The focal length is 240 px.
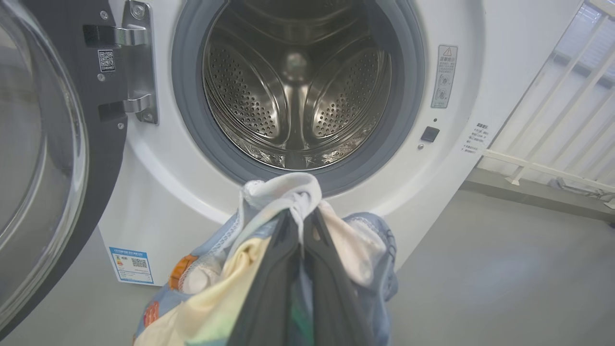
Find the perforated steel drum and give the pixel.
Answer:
(298, 95)

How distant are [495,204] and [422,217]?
1133 millimetres

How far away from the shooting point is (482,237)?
0.94 m

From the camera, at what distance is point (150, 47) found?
0.856ft

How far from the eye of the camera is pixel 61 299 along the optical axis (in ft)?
1.39

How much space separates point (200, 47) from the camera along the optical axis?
27.2cm

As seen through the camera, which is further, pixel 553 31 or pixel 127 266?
pixel 127 266

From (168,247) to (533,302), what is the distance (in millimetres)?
1056

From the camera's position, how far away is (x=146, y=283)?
46.7 cm

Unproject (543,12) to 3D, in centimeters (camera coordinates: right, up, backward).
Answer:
(28.1, 18.4, -25.8)

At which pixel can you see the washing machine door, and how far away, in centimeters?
[111,158], 25.6 centimeters

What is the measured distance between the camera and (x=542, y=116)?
1.19 m

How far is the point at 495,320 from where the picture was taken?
0.62 meters

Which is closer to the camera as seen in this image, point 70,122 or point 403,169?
point 70,122

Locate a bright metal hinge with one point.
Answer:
[139, 63]

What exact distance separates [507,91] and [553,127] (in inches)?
56.36

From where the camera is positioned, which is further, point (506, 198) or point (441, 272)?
point (506, 198)

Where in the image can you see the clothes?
[216, 284]

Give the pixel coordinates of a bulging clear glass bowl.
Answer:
(33,143)

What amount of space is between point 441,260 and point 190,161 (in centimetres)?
82.1

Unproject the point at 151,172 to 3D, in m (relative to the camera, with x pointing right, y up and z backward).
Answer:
(-0.226, -0.009, -0.334)

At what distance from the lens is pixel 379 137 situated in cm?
37.6
